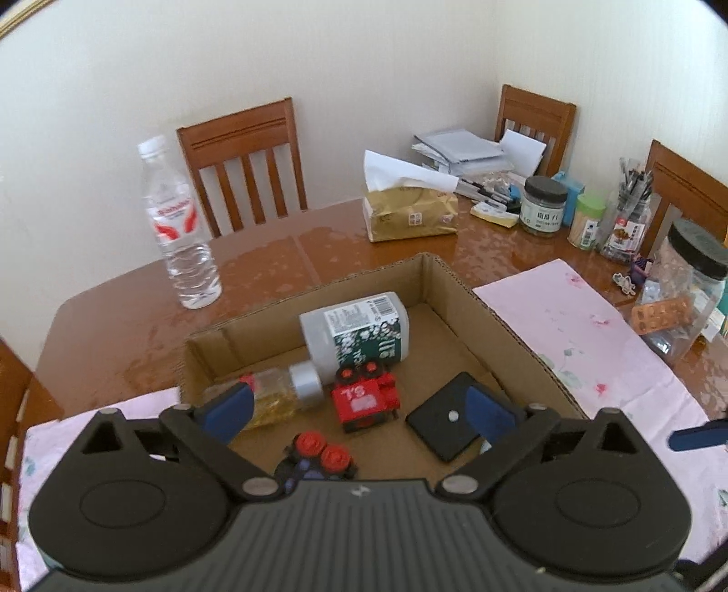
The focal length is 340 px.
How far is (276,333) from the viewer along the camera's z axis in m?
0.312

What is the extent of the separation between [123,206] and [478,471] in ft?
4.221

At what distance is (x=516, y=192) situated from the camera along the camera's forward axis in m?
0.544

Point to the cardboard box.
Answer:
[496,314]

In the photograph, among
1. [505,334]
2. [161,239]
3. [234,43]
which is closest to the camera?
[505,334]

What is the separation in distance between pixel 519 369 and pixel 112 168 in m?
1.245

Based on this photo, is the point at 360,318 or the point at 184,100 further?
the point at 184,100

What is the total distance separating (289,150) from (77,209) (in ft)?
2.671

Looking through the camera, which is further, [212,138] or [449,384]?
[212,138]

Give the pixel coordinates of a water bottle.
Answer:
(179, 222)

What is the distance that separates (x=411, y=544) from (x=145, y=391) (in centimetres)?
37.3

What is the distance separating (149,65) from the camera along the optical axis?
70.0cm

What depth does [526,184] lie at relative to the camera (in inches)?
17.81

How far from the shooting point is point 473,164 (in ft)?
3.390

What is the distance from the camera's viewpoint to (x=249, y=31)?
30.23 inches

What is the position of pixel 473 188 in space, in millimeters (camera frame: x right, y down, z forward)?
(213, -220, 584)

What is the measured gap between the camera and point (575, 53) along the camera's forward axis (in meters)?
0.763

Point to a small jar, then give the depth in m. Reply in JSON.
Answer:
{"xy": [277, 391], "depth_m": 0.250}

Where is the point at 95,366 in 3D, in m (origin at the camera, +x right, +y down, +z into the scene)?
(-0.352, 0.081, 0.345)

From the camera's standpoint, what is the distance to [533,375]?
22.4cm
